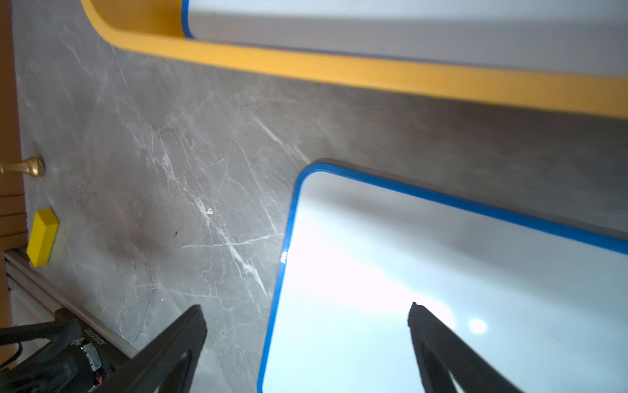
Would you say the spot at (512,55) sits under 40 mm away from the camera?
no
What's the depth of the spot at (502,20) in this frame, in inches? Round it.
approx. 4 in
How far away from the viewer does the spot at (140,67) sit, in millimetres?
approx. 221 mm
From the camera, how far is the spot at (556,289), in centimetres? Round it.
approx. 12 cm
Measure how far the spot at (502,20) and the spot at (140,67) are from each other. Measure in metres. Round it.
approx. 0.29 m
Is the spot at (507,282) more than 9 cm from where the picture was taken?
yes
